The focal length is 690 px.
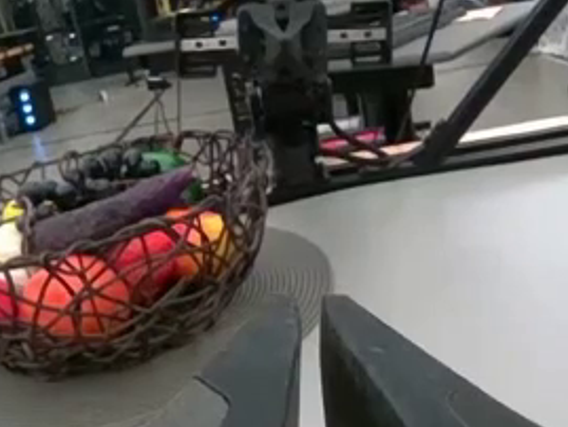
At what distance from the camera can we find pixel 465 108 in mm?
736

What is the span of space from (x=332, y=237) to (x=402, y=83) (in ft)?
2.08

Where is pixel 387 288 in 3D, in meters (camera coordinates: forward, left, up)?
(0.532, -0.078, -0.058)

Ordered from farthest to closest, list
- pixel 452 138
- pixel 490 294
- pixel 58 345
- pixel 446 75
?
1. pixel 446 75
2. pixel 452 138
3. pixel 490 294
4. pixel 58 345

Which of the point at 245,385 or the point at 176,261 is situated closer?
the point at 245,385

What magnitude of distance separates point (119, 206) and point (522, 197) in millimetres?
380

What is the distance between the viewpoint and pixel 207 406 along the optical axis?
69 millimetres

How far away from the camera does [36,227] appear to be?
48.0 centimetres

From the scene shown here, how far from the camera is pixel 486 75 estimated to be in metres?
0.73

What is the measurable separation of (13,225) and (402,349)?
1.700 ft

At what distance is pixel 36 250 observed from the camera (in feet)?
1.59

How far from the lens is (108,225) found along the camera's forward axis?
1.580 feet

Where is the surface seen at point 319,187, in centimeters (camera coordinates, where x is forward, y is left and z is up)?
(76.4, -3.8, 2.9)

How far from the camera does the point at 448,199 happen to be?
681 millimetres

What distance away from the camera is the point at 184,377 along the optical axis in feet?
1.50

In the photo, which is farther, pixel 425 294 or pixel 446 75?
pixel 446 75

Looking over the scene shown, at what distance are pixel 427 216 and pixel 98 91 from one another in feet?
17.58

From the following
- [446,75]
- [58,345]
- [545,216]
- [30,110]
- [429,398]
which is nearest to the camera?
[429,398]

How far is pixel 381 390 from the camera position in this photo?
7.4cm

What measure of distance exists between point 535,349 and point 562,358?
0.71 inches

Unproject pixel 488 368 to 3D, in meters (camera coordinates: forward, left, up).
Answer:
(0.415, -0.121, -0.092)

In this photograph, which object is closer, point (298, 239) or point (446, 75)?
point (298, 239)

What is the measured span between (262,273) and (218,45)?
20.5cm
